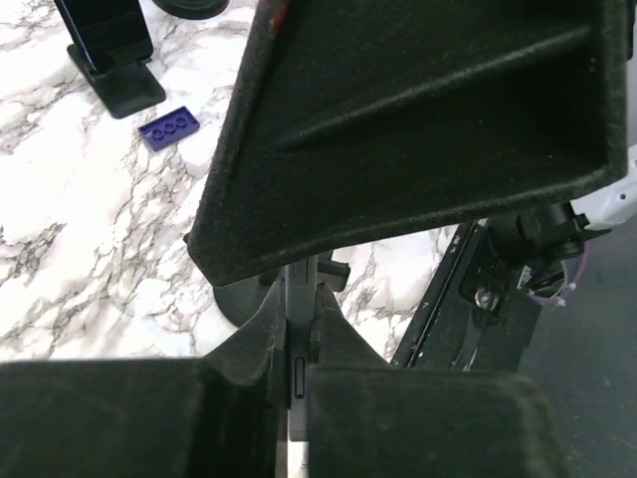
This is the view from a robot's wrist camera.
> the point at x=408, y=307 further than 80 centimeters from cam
nope
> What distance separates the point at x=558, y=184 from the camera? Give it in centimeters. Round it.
6 centimeters
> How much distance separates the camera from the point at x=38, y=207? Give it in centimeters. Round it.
41 centimeters
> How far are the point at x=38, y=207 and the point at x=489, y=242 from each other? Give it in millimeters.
541 millimeters
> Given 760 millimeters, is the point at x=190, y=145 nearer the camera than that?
yep
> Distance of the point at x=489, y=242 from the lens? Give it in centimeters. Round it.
53 centimeters
